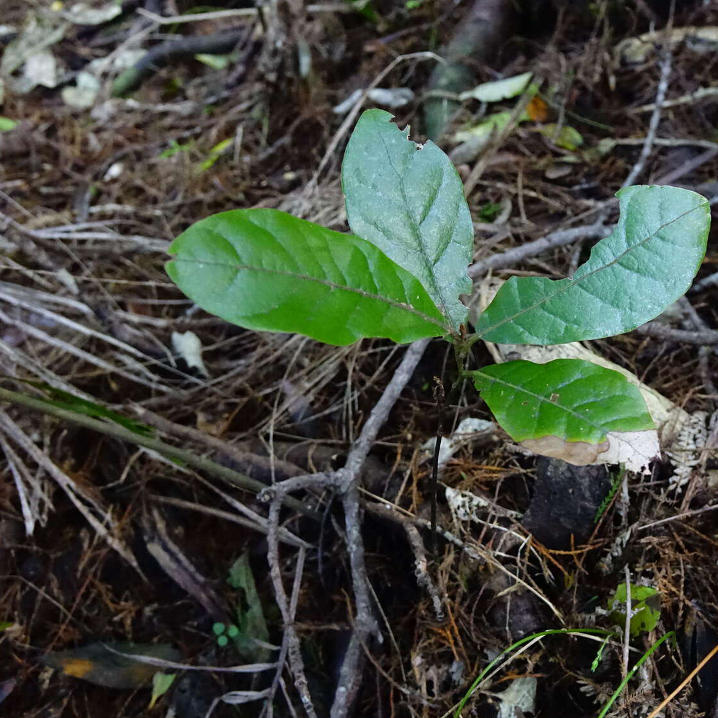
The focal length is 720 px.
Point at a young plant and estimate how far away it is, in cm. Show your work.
Position in the image: (433, 281)
Edges: (179, 237), (650, 319)
Apparent size = √((650 - 179)² + (319 - 237)²) = 478 px
True size ≈ 16.3 cm
Distance = focal length × true size / apparent size = 720 × 16.3 / 478 = 24.6 cm
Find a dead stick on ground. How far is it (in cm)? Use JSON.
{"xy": [355, 542], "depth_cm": 33.8}
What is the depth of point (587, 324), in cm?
25.1
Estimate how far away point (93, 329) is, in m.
0.463
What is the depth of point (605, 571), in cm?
32.7
